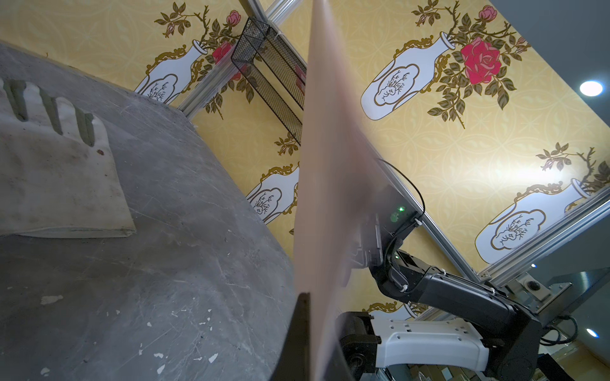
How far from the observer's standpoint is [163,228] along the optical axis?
360mm

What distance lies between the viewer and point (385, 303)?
0.701 metres

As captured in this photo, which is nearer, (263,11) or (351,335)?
(351,335)

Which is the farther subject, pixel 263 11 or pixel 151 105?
pixel 263 11

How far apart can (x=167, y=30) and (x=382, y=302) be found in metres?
0.957

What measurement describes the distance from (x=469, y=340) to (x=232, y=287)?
431 mm

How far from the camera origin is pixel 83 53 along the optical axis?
1.474 feet

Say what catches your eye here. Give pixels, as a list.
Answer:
- envelope (330, 181)

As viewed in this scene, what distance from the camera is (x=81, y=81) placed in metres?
0.428

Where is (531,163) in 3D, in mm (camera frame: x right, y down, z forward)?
(665, -57, 629)

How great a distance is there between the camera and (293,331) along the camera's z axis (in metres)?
0.071

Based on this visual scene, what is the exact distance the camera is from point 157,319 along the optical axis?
268 millimetres

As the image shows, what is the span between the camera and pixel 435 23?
2.185 feet

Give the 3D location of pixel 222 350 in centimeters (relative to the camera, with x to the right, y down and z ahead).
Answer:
(-12.2, 22.8, 31.0)

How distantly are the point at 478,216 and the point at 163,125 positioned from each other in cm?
95.0

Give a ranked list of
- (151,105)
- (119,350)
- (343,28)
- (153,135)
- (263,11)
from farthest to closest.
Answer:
(343,28)
(263,11)
(151,105)
(153,135)
(119,350)

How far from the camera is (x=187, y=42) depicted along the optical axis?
1.948 feet

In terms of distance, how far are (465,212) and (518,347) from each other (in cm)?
38.3
